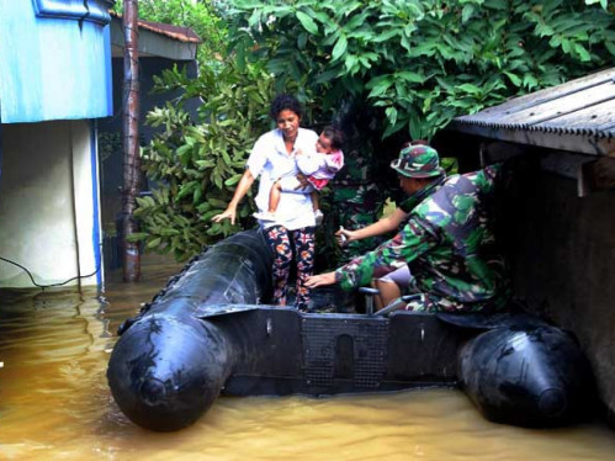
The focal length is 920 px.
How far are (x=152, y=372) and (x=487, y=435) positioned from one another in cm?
187

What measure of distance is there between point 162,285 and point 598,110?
22.3 ft

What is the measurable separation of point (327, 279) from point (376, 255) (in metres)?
0.35

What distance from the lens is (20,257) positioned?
34.0ft

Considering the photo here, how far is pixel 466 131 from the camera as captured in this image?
6594 mm

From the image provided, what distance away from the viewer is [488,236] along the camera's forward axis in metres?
5.72

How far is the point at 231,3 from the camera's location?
7.26 meters

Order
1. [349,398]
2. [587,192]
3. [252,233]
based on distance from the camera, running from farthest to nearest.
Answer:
[252,233] > [349,398] > [587,192]

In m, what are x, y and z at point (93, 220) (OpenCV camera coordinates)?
(-2.44, -0.12, 10.47)

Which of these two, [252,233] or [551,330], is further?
[252,233]

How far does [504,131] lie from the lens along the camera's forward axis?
5.51 metres

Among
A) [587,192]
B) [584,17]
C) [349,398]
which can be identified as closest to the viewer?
[587,192]

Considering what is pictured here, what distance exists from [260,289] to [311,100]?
7.05 ft

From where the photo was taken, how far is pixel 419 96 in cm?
701

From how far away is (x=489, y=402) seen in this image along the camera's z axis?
508 cm

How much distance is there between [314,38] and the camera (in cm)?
727

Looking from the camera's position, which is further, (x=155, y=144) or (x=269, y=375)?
(x=155, y=144)

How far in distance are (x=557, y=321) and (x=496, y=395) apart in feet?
4.01

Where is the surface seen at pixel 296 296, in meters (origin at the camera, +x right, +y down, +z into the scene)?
(-0.09, 0.53, 7.36)

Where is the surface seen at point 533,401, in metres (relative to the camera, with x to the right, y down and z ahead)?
(1.21, 0.91, 4.91)

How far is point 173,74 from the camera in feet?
32.4

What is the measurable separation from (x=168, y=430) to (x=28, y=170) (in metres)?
5.92

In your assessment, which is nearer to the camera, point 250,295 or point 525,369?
point 525,369
